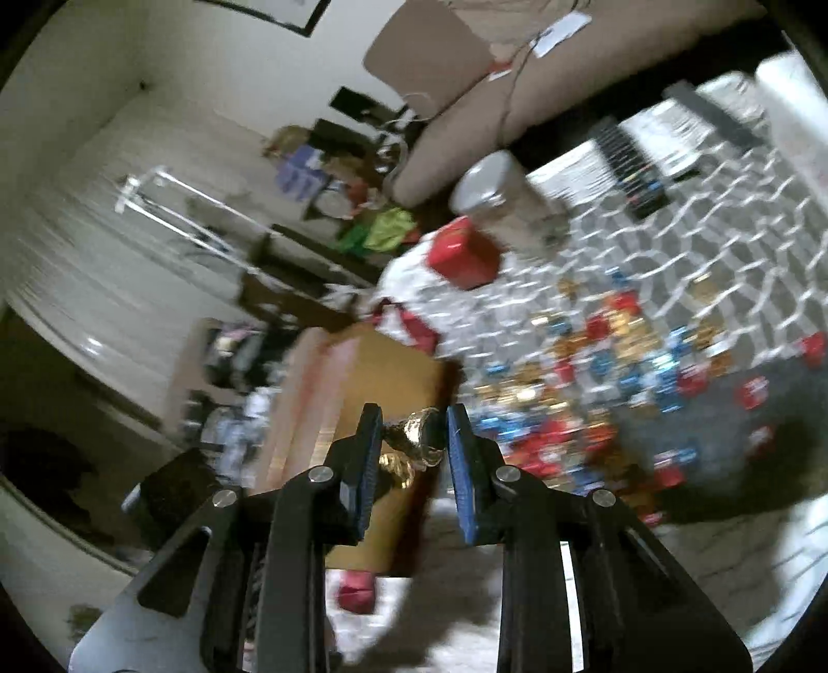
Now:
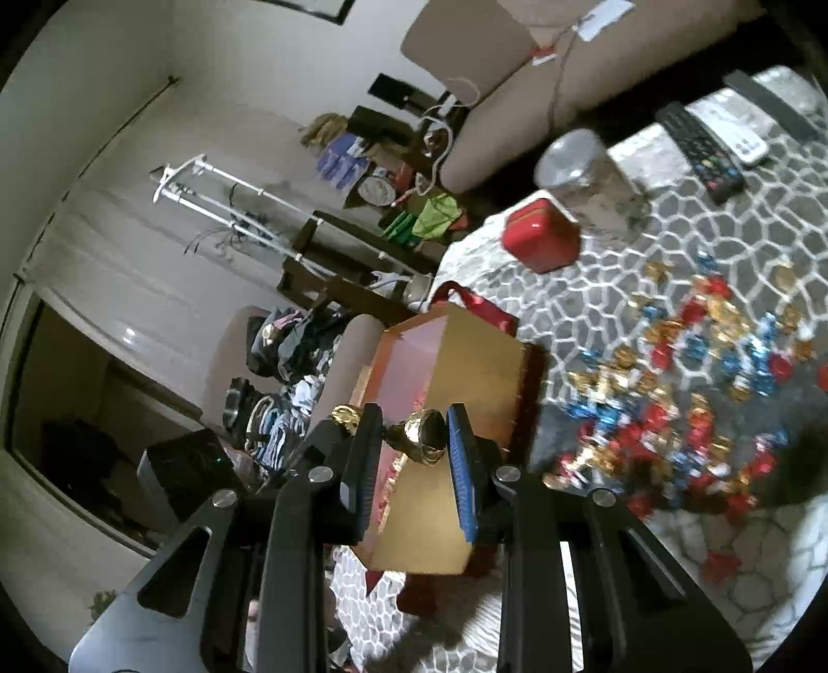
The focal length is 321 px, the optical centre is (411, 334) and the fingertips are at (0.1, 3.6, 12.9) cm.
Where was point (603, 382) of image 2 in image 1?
[508, 396]
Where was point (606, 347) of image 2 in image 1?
[513, 362]
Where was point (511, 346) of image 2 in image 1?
[424, 362]
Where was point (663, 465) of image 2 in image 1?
[563, 477]
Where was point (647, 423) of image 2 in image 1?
[548, 436]
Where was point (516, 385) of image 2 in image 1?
[429, 399]
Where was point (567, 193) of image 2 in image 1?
[478, 217]
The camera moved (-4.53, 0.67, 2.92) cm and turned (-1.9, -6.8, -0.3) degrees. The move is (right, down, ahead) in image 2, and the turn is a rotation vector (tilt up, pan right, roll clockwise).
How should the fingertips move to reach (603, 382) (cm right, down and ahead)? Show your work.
Match in image 1: (508, 396)
Lens distortion: too large to triangulate
Estimated depth ≈ 23.5 cm
Right of the camera ≈ 16.3 cm
Down from the camera ≈ 4.1 cm
Offset = (right, down, depth) − fingertips = (16.3, 4.1, 23.5) − (0.1, 3.6, 12.9) = (16.2, 0.5, 10.6) cm
Would closing now pinch that exact spot? no
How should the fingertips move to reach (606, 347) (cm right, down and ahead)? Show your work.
Match in image 1: (513, 362)
Lens distortion: too large to triangulate
Estimated depth ≈ 26.4 cm
Right of the camera ≈ 18.5 cm
Down from the camera ≈ 1.2 cm
Offset = (right, down, depth) − fingertips = (18.5, 1.2, 26.4) − (0.1, 3.6, 12.9) = (18.4, -2.4, 13.5) cm
Would closing now pinch that exact spot? no
